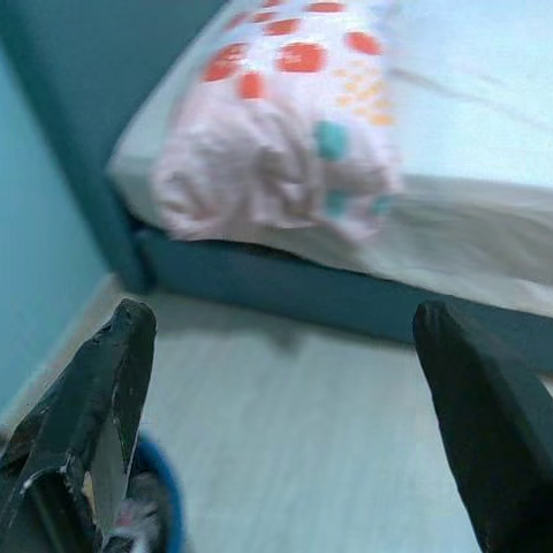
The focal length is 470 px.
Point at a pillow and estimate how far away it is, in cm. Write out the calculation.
Location: (279, 143)
Edges: (174, 122), (393, 122)
Apparent span = 393 - 174 = 219 px
True span ≈ 30.6 cm
Depth = focal length × true span / apparent span = 470 × 30.6 / 219 = 65.7 cm
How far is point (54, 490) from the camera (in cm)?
6.2
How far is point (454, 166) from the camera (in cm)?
67.2
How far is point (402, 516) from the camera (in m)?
0.774
